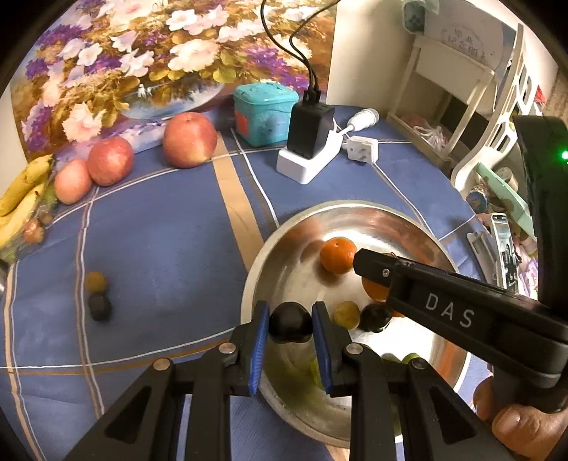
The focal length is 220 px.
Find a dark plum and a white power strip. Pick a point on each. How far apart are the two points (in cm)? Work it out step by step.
Dark plum: at (290, 321), depth ~ 11.6 cm
White power strip: at (301, 166), depth ~ 25.0 cm
Gap in the image plane ~ 14.1 cm
Depth gap = 25.0 - 11.6 = 13.4 cm
Total distance = sqrt(gap in the image plane**2 + depth gap**2) = sqrt(14.1**2 + 13.4**2) = 19.5 cm
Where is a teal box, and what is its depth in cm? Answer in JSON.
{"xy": [265, 113], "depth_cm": 25.0}
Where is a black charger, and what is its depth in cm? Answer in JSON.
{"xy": [310, 129], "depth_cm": 21.5}
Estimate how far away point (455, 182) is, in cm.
34.9
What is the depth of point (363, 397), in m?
0.05
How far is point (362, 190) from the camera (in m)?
0.28
